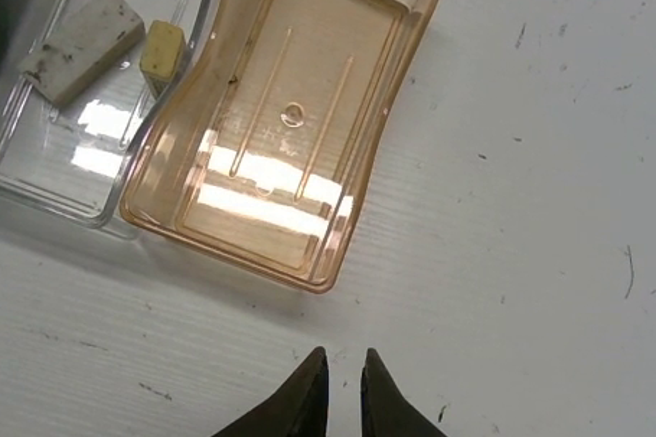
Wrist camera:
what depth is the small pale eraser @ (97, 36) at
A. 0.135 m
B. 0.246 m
B
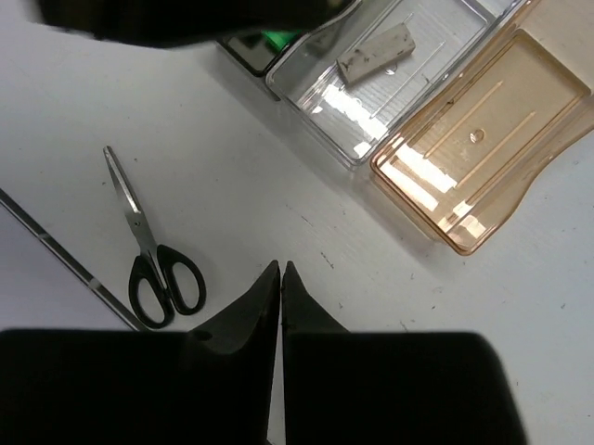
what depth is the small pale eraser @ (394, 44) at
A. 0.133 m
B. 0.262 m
B
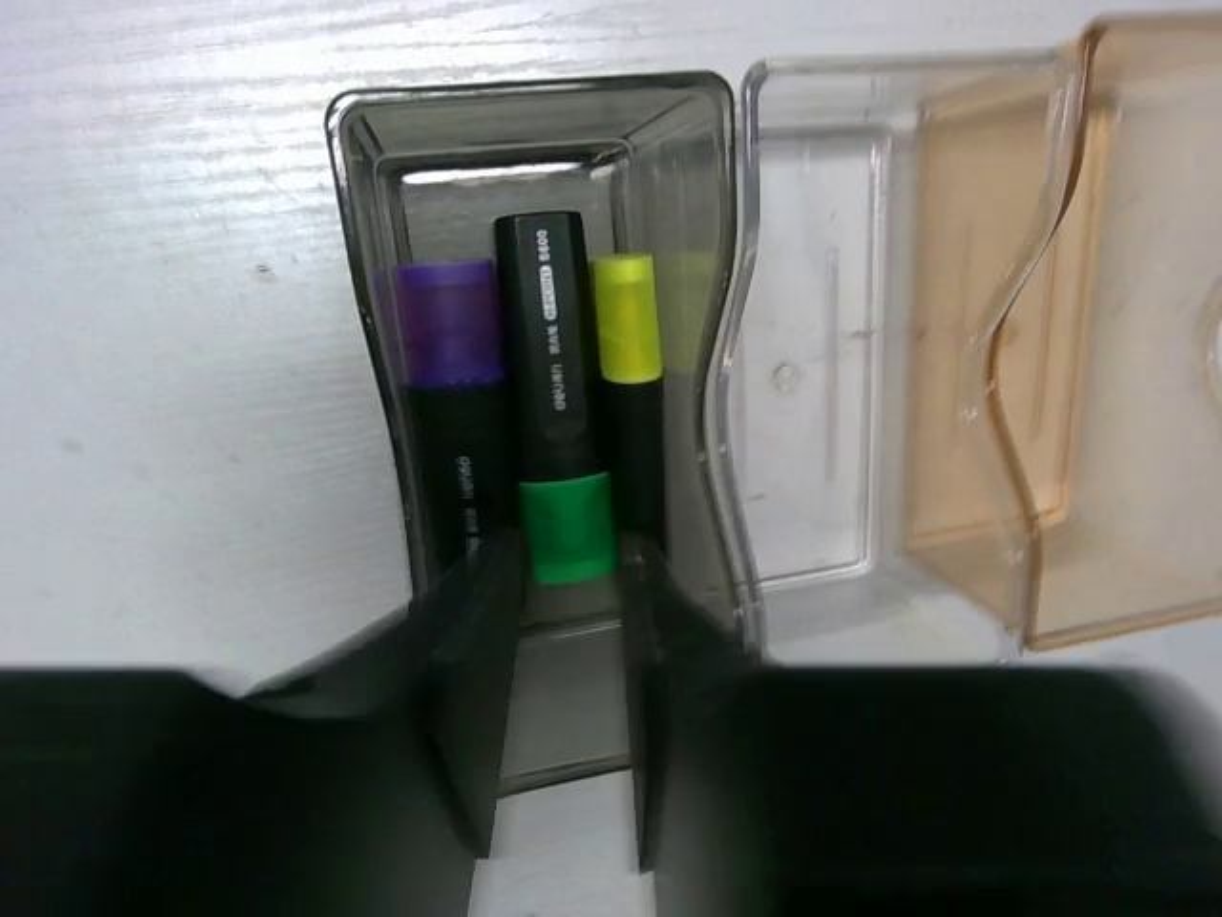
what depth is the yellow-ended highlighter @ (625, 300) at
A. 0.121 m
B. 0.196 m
B
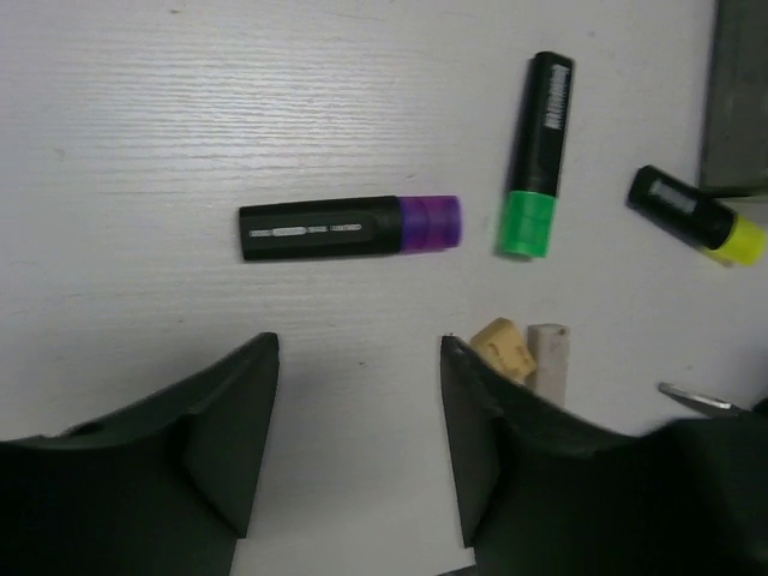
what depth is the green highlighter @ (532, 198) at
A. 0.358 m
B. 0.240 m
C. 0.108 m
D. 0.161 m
B
